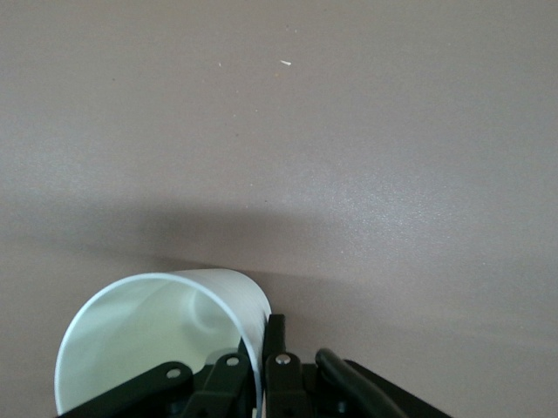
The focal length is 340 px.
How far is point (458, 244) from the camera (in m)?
0.19
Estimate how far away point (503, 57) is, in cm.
19.8
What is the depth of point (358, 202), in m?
0.20
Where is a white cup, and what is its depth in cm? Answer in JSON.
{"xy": [150, 320], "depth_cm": 16.7}
